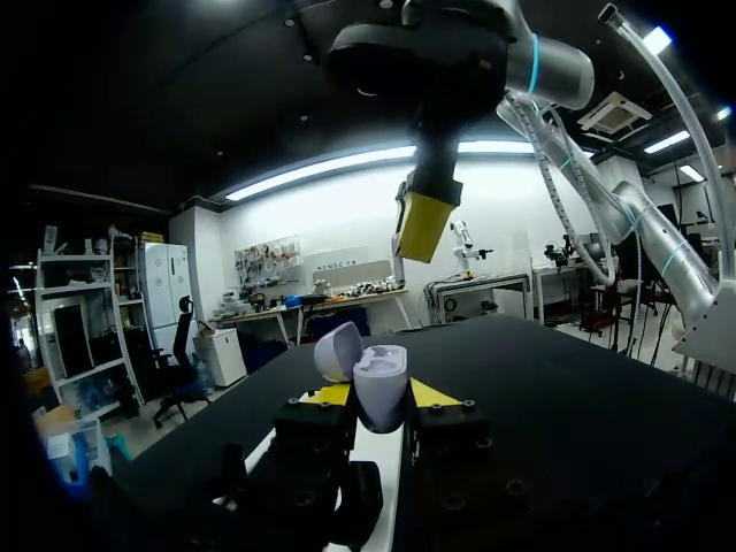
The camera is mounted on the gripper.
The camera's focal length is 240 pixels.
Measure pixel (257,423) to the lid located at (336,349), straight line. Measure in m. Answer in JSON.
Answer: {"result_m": 0.28}
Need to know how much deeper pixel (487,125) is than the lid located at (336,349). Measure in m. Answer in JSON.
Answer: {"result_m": 2.48}
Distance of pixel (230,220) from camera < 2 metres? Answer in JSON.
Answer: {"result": false}
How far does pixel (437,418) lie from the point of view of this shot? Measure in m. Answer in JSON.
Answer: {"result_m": 0.07}
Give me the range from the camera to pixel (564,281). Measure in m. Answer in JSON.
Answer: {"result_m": 2.88}
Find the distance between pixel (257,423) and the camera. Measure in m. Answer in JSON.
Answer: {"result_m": 0.27}
